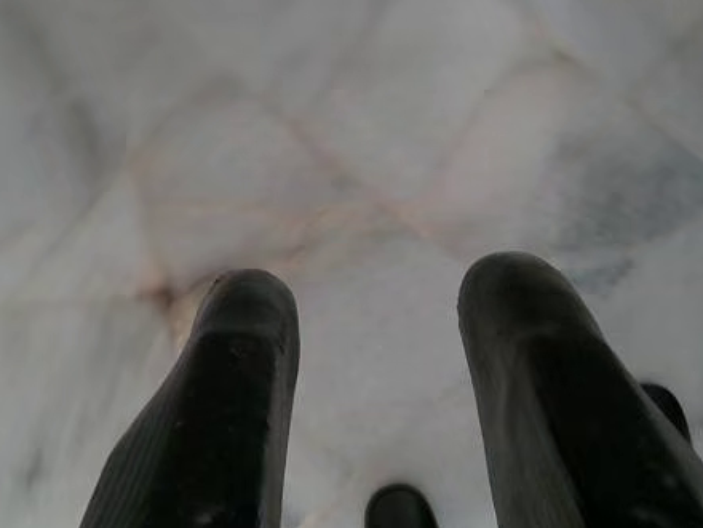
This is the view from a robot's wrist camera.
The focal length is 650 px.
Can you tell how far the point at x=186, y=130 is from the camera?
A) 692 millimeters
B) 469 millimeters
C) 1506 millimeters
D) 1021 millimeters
A
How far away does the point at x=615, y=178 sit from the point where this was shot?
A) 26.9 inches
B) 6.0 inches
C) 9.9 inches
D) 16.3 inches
A
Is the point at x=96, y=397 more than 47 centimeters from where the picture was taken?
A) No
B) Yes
B
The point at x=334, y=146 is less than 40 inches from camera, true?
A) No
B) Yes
B
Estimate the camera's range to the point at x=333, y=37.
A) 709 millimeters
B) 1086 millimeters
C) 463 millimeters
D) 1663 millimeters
A
